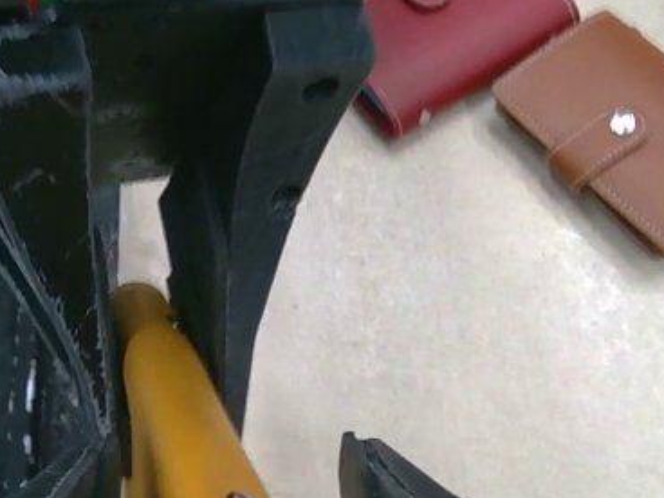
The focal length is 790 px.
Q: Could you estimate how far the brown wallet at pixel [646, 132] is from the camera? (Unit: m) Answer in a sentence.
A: The brown wallet at pixel [646, 132] sits about 0.343 m away.
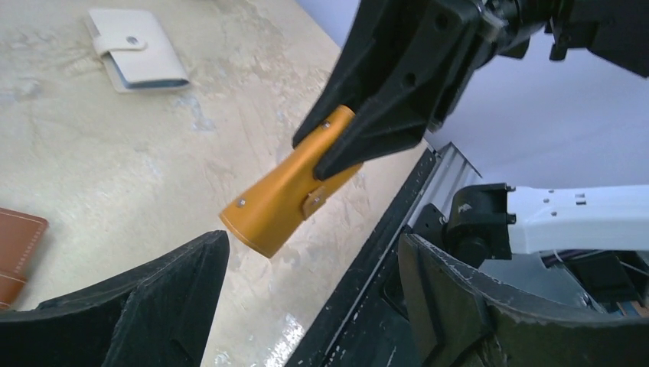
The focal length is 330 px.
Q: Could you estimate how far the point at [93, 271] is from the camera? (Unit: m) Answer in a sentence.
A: The point at [93, 271] sits about 0.271 m away.
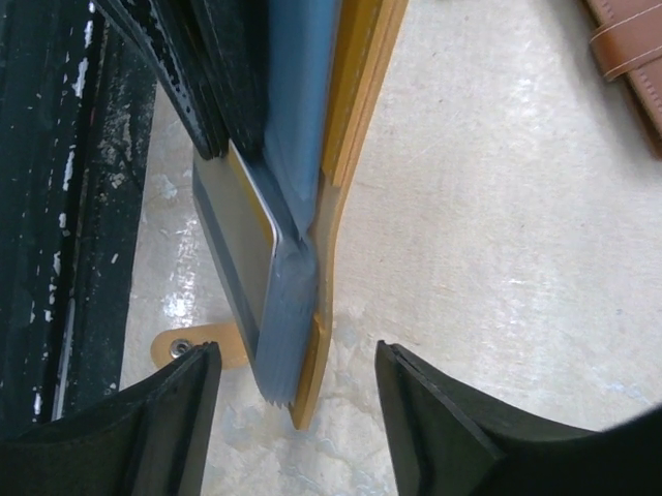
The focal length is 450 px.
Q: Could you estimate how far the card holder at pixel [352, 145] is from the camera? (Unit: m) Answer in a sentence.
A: The card holder at pixel [352, 145] sits about 0.075 m away.
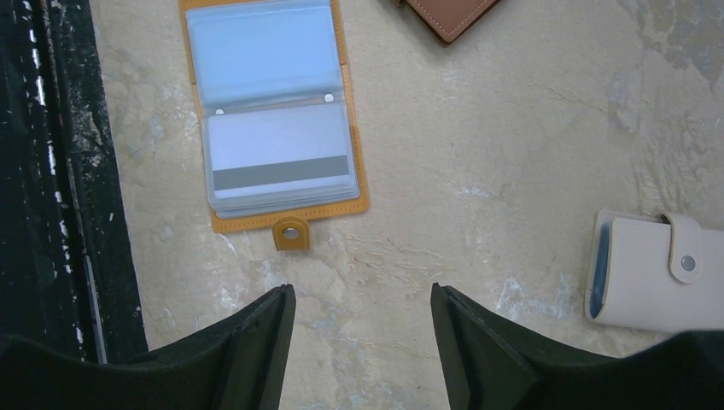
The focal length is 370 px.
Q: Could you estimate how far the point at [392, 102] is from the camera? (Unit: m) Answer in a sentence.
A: The point at [392, 102] sits about 0.258 m away.
